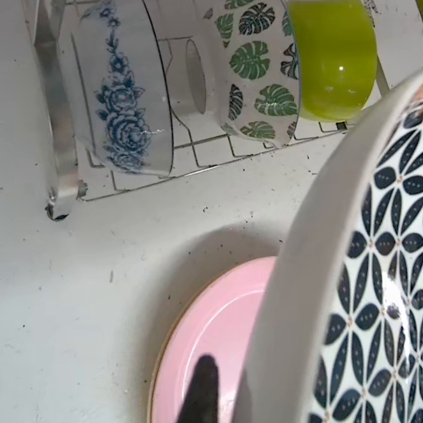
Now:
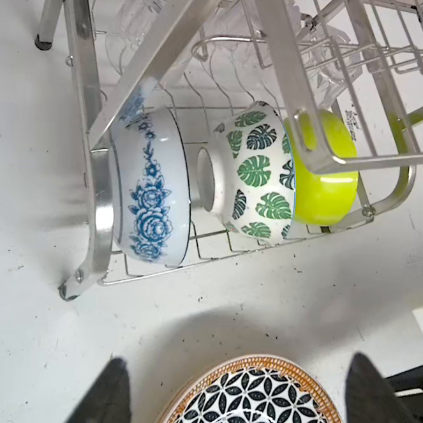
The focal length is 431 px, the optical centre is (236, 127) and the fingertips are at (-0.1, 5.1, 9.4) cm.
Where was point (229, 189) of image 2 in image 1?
[222, 85]
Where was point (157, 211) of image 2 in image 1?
[131, 114]
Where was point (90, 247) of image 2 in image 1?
[53, 159]
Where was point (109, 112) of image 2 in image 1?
out of view
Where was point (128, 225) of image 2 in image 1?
[99, 133]
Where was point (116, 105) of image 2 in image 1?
out of view
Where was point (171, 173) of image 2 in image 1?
[142, 67]
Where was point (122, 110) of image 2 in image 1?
out of view
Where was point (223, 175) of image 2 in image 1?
[214, 70]
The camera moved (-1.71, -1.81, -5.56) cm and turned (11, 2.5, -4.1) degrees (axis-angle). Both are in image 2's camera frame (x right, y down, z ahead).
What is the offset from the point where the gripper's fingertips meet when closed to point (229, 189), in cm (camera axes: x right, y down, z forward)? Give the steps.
In image 1: (222, 85)
Lens distortion: small
With the camera's turn undone = (222, 85) rotated by (-11, -2.5, 4.1) degrees = (203, 166)
Shift in x = 203 - 229 = -26 px
Pixels from centre = 203 - 236 = -33 px
Depth = (focal length · move right - pixels from centre · move ahead) / shift = (431 · (-1.71) - (-33) · (-5.56)) / (-26) = (-737.01 - 183.48) / (-26) = -920.49 / (-26) = 35.4 cm
Right of the camera ≈ -0.5 cm
Down from the camera ≈ 4.8 cm
Offset = (right, down, depth) - fingertips = (-0.5, 4.8, 35.4) - (-0.1, 5.1, 9.4) = (-0.4, -0.3, 26.0) cm
If I closed now, would that point be between the fingertips? no
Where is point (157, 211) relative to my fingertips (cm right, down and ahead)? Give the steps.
In image 1: (131, 114)
Lens distortion: small
With the camera's turn undone = (131, 114) rotated by (-11, -2.5, 4.1) degrees = (108, 189)
Shift in x = 108 - 157 = -49 px
Pixels from centre = 108 - 236 = -128 px
Depth = (focal length · move right - pixels from centre · move ahead) / shift = (431 · (-1.71) - (-128) · (-5.56)) / (-49) = (-737.01 - 711.68) / (-49) = -1448.69 / (-49) = 29.6 cm
Right of the camera ≈ -5.4 cm
Down from the camera ≈ 5.4 cm
Offset = (right, down, depth) - fingertips = (-5.4, 5.4, 29.6) - (-0.1, 5.1, 9.4) = (-5.3, 0.3, 20.2) cm
If I closed now, would that point be between the fingertips? no
